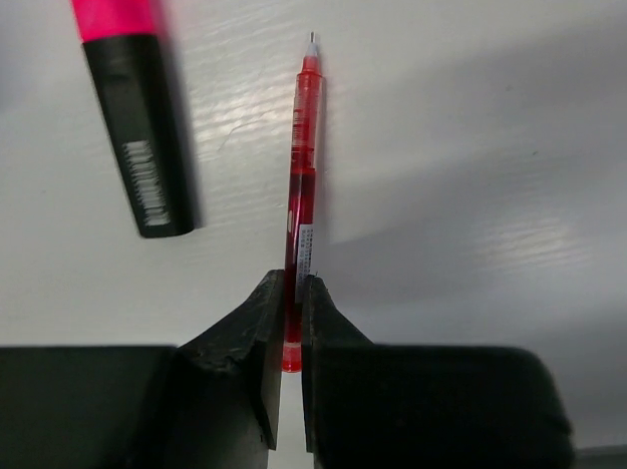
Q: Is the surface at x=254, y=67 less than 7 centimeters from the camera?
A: no
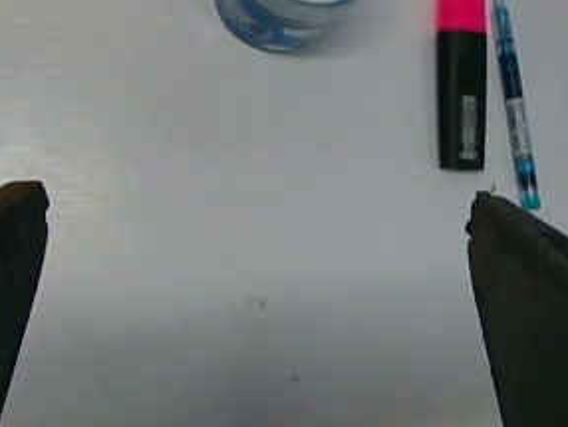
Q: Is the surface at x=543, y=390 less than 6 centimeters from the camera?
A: no
